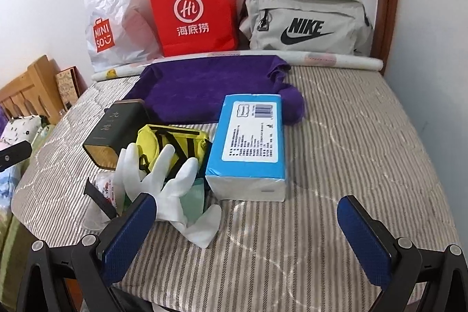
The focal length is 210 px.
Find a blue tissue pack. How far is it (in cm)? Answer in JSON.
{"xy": [245, 168], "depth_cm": 23.3}
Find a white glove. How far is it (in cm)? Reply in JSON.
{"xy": [128, 176], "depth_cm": 21.5}
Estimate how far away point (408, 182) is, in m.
0.26
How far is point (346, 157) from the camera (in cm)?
30.7
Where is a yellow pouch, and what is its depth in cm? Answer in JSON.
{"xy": [190, 143], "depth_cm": 29.0}
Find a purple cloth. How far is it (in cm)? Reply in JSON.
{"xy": [180, 91], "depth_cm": 46.3}
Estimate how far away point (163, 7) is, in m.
0.49
